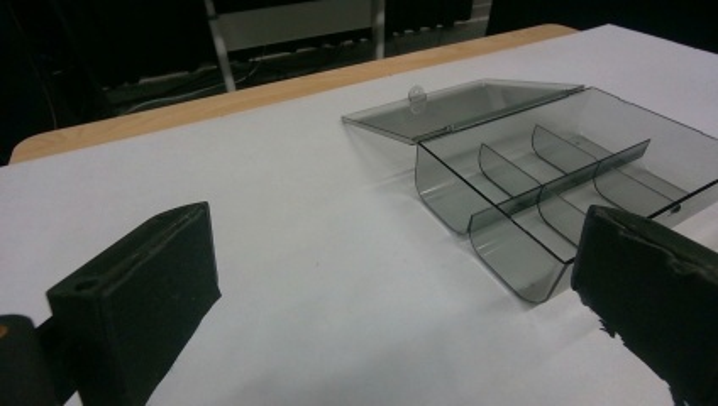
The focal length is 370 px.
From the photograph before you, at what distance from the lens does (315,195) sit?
0.279m

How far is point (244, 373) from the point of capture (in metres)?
0.180

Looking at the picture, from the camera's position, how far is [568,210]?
10.12 inches

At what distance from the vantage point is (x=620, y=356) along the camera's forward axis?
0.599 feet

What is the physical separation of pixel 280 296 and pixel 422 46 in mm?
2394

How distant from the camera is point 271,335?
0.195 metres

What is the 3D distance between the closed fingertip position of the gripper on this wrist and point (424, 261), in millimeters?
124

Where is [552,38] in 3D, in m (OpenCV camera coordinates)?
(0.281, -0.241, 0.530)

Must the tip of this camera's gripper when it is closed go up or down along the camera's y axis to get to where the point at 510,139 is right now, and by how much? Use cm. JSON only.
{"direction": "up", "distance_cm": 6.0}

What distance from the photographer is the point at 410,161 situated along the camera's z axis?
0.309 m

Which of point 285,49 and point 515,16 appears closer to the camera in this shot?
point 515,16

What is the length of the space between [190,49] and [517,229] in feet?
7.038

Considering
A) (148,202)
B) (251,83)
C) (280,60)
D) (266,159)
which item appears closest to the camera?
(148,202)

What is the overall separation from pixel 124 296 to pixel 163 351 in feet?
0.055

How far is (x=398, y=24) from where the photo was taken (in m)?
2.373

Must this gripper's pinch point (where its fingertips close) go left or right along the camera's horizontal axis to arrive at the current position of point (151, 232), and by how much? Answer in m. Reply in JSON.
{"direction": "left", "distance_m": 0.052}

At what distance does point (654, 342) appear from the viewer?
6.7cm

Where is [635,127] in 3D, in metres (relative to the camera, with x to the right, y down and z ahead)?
(0.221, -0.061, 0.292)

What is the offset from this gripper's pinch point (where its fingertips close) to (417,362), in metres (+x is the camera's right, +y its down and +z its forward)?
(0.019, 0.072, 0.069)

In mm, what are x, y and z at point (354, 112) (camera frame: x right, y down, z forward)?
(-5, -93, 373)

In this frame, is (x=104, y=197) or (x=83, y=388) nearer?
(x=83, y=388)

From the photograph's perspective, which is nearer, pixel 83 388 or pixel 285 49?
pixel 83 388

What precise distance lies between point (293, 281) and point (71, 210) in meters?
0.186

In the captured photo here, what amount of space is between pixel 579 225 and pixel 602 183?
0.055 metres

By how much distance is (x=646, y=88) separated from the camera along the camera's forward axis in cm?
40.4

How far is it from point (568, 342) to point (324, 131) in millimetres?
255

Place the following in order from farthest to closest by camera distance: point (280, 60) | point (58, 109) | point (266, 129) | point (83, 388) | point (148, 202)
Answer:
1. point (280, 60)
2. point (58, 109)
3. point (266, 129)
4. point (148, 202)
5. point (83, 388)
